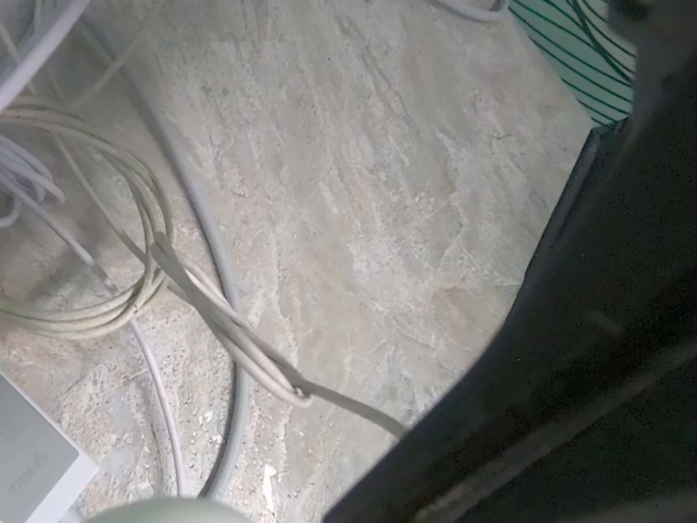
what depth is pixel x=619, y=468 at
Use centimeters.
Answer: 8.0 cm or so.
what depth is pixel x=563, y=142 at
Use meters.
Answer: Roughly 0.608 m.
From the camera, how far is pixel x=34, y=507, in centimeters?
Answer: About 19.0 cm.
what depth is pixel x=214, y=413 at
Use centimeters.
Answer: I'd say 28.9 cm.
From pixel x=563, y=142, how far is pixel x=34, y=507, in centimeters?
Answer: approx 53.6 cm
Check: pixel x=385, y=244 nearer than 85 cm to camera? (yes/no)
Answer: yes
